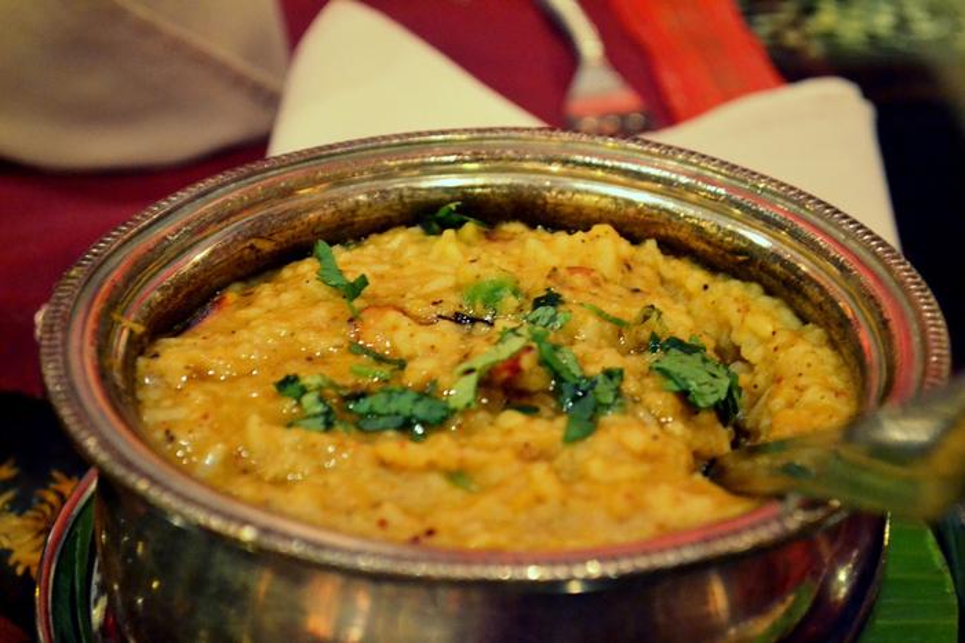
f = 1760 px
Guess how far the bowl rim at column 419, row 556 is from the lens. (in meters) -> 0.27 meters
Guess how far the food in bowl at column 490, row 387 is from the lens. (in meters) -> 0.33 meters
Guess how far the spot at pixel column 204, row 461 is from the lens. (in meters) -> 0.31 meters
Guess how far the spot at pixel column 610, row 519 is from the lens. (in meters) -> 0.30 meters
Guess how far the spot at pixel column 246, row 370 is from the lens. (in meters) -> 0.34 meters
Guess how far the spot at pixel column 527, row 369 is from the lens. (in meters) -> 0.33 meters
